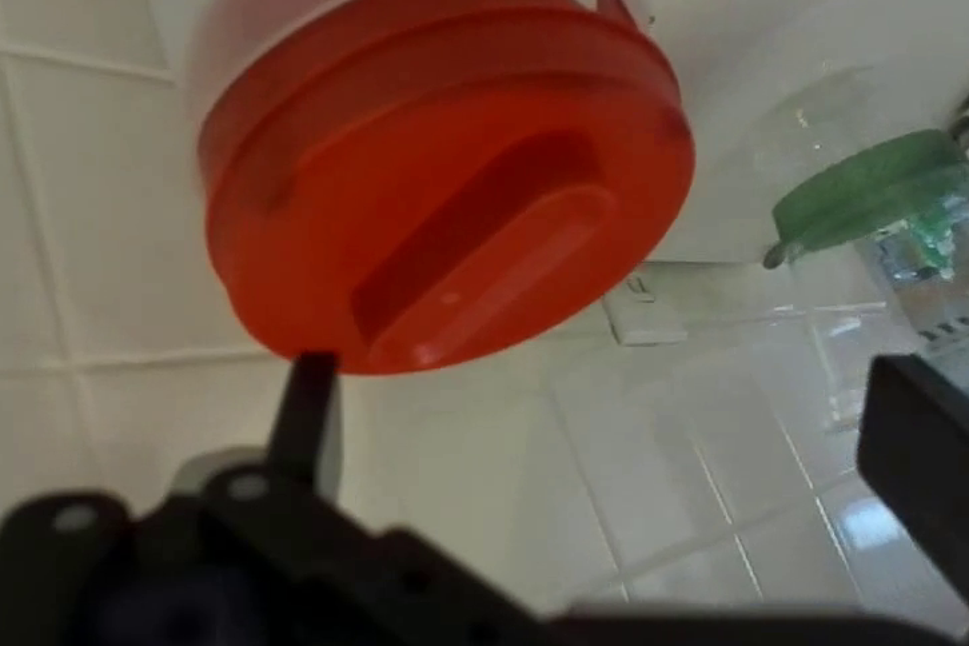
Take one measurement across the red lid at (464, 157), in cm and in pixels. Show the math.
Real size ≈ 10.6 cm
Opposite edges: (217, 270), (667, 66)
Size in pixels = √((667 - 217)² + (270 - 66)²) = 494 px
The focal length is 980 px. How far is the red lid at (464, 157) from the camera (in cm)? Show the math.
Depth = focal length · real size / size in pixels = 980 · 10.6 / 494 = 21.0 cm
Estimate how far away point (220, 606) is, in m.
0.114
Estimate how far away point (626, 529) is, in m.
0.433
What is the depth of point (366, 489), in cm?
33.8
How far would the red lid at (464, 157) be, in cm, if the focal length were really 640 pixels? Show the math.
Depth = focal length · real size / size in pixels = 640 · 10.6 / 494 = 13.7 cm
